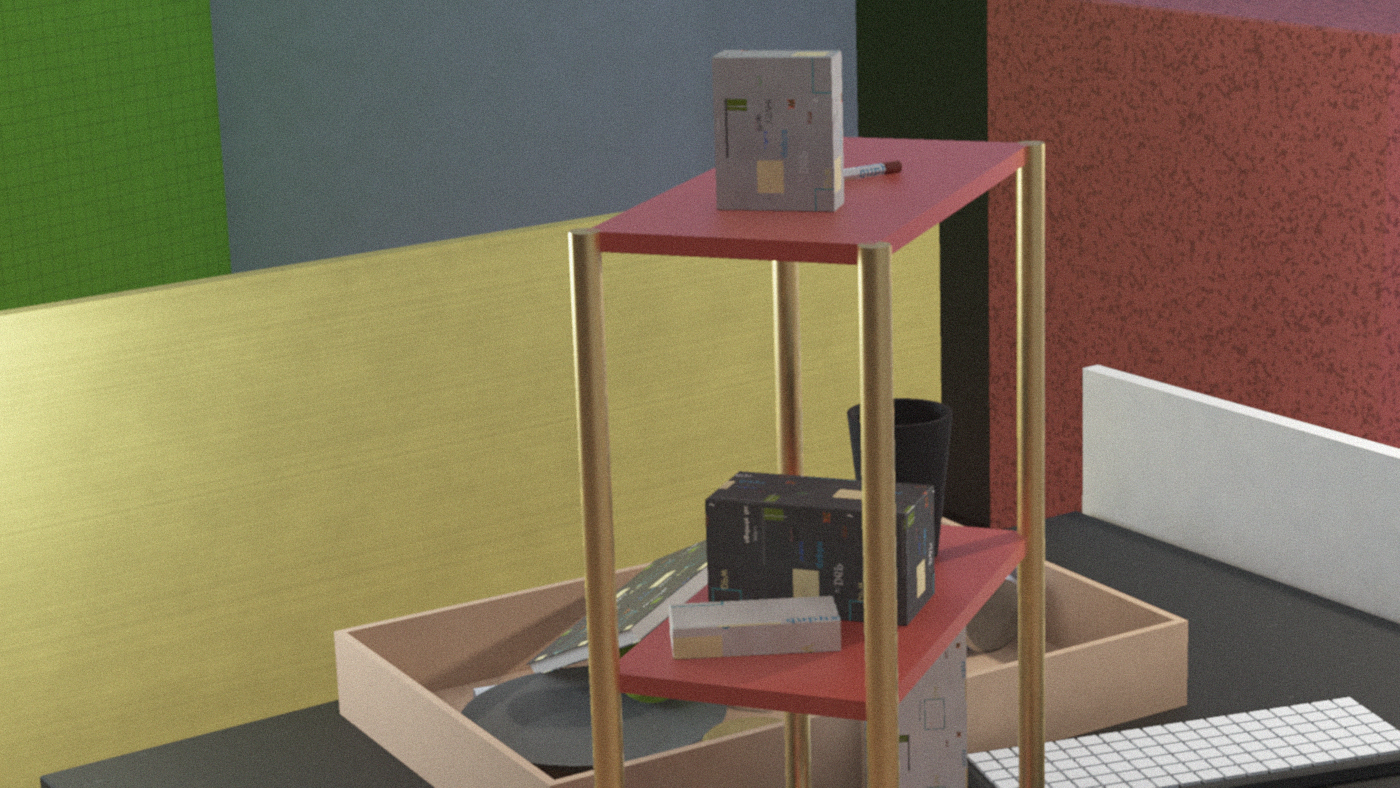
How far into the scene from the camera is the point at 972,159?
5.611ft

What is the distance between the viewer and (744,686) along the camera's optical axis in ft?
5.153

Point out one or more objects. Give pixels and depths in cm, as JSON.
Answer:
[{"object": "keyboard", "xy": [1217, 752], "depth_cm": 211.9}]

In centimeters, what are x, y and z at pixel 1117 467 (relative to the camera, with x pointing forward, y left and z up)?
(275.3, -42.8, -7.5)

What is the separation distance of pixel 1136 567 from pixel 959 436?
83.74 inches

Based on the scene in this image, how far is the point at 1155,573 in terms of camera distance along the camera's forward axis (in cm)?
259.0

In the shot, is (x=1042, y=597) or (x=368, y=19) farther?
(x=368, y=19)

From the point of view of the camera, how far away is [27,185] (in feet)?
19.518

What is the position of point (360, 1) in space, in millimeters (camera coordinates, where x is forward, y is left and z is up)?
(5998, 758, 877)

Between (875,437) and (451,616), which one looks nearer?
(875,437)

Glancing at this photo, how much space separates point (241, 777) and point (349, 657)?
14.6 centimetres

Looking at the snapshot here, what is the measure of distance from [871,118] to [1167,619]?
8.614ft

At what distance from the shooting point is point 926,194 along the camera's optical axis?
5.257 ft

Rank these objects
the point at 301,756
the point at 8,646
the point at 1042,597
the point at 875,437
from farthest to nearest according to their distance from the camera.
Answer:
the point at 8,646 → the point at 301,756 → the point at 1042,597 → the point at 875,437

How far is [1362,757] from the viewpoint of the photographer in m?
2.105

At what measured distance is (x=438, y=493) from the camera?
263.3 centimetres

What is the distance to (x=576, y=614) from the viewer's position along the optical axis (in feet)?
7.875

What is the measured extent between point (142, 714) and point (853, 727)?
0.763 metres
